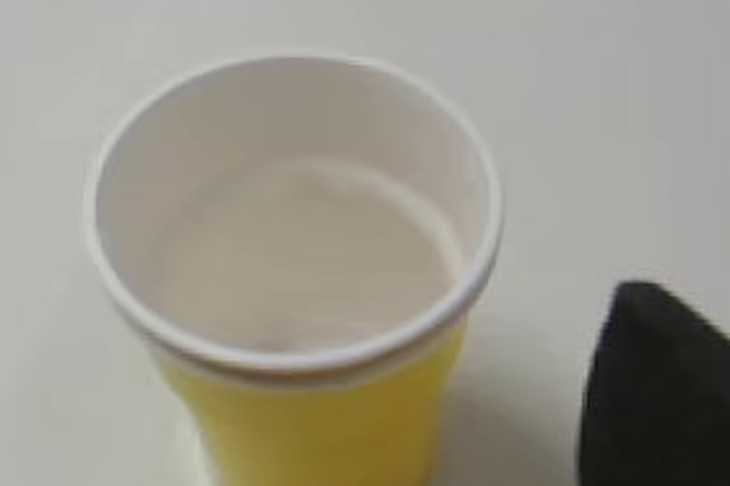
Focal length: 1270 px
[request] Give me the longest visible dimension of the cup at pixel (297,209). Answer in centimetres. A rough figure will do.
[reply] 9
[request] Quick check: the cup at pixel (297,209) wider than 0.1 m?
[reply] no
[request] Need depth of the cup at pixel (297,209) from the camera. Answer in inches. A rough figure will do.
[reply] 10
